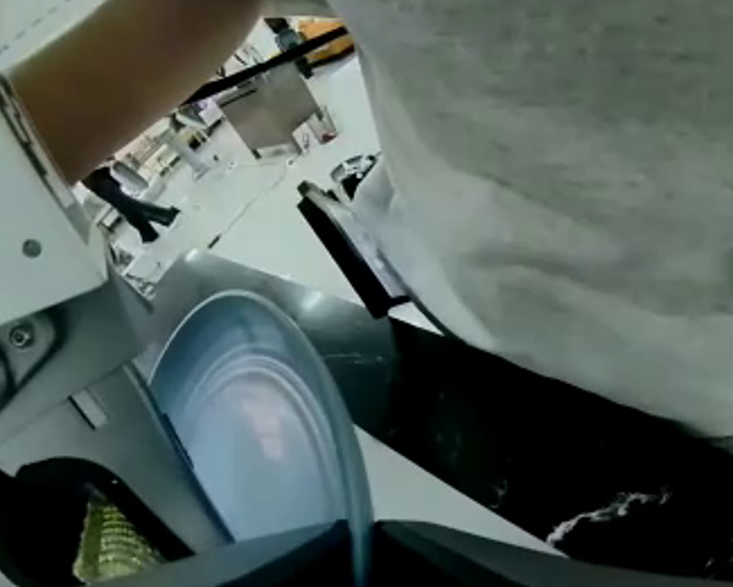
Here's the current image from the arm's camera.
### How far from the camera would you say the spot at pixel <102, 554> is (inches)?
2.6

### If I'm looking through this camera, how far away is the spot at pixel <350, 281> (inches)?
10.0

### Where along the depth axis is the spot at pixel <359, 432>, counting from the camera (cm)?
22.5

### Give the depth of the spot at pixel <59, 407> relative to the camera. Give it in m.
0.068

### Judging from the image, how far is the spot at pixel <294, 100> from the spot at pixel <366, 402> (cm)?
311.2

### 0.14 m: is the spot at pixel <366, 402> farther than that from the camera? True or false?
True.

